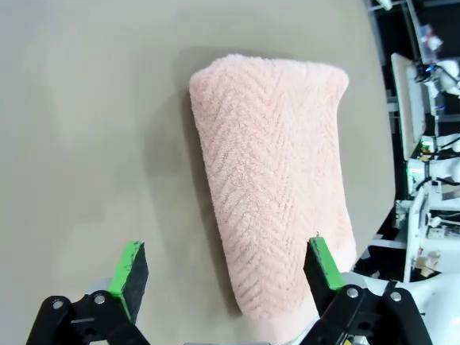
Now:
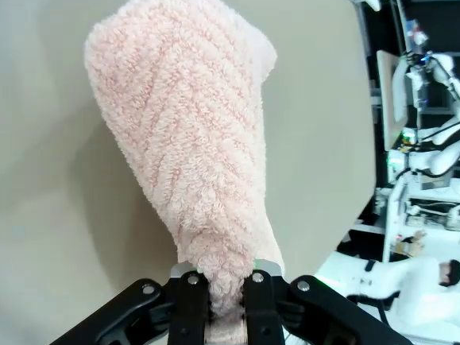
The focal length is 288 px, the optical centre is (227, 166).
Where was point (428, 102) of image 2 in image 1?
[445, 110]
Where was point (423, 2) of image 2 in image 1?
[436, 6]
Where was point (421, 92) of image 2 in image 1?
[438, 99]
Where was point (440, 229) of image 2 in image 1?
out of view
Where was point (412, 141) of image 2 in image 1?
[432, 150]
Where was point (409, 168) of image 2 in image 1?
[430, 178]
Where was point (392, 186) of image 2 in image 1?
[413, 198]
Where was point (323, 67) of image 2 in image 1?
[328, 56]
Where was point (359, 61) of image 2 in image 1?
[371, 56]
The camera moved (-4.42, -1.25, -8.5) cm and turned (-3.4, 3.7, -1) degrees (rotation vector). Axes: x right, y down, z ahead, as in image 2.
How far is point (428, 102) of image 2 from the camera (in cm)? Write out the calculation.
Same point in image 1: (445, 110)
Lens distortion: too large to triangulate
Estimated depth ≈ 332.6 cm
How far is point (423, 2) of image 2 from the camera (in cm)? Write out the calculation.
Same point in image 1: (436, 6)
Lens distortion: too large to triangulate
Estimated depth ≈ 299.3 cm
